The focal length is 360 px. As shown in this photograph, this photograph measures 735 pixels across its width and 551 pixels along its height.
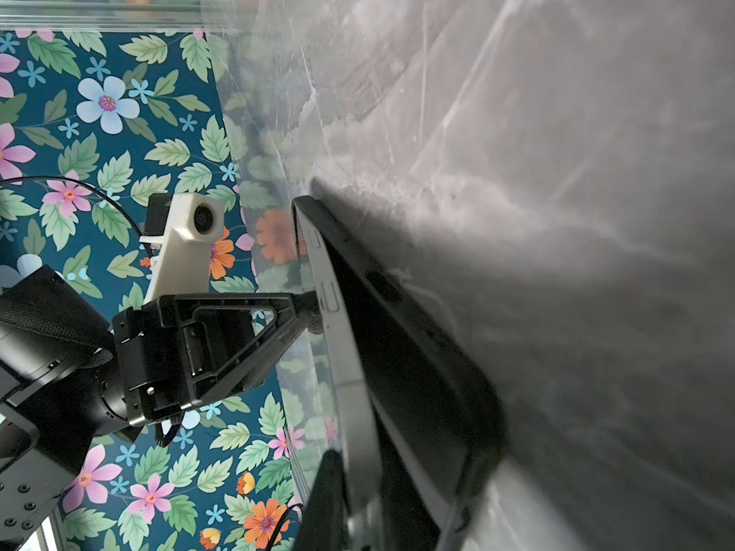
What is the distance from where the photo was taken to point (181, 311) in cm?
21.3

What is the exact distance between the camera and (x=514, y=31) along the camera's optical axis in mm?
62

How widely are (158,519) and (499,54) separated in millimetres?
833

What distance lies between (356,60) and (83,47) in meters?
0.701

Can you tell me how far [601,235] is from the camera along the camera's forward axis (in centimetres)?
5.7

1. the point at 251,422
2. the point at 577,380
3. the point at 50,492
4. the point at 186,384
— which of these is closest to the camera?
the point at 577,380

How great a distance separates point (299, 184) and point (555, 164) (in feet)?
0.582

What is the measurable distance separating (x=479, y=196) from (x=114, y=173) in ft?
2.298

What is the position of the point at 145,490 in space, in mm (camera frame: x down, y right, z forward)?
(355, -394, 635)

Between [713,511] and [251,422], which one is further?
[251,422]

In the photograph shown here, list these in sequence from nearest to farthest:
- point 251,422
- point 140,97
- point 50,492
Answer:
point 50,492, point 140,97, point 251,422

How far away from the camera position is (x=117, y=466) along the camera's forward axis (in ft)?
2.025

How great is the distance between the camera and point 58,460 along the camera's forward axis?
23.2 centimetres

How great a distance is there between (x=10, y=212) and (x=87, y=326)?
490 millimetres

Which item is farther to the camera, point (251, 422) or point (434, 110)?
point (251, 422)

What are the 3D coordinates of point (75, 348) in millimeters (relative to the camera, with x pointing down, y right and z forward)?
(45, -193, 232)

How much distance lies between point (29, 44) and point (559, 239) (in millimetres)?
808

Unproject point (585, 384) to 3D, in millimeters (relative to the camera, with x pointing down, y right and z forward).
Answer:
(18, 39, 66)

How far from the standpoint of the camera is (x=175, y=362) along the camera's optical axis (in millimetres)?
209

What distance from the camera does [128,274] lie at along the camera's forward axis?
23.94 inches

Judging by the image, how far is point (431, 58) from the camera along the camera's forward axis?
3.32 inches

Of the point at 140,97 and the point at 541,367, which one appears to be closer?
the point at 541,367

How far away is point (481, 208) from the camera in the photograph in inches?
3.15
